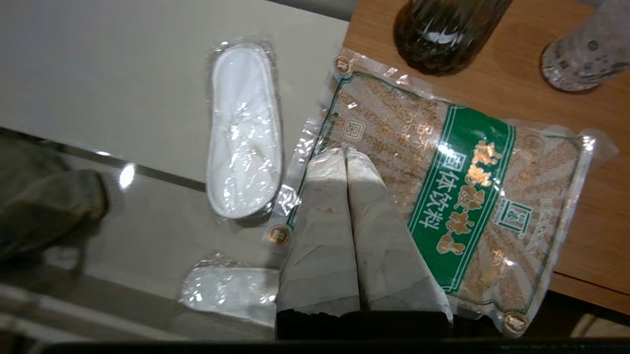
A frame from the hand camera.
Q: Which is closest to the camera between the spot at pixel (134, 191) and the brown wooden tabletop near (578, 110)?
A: The closer one is the brown wooden tabletop near (578, 110).
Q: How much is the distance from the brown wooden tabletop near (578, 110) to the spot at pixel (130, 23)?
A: The distance is about 26.6in.
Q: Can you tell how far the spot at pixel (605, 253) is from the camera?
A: Somewhere near 14.3in.
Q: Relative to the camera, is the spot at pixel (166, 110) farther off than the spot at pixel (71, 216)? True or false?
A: False
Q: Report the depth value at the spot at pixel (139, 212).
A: Looks like 26.6in.
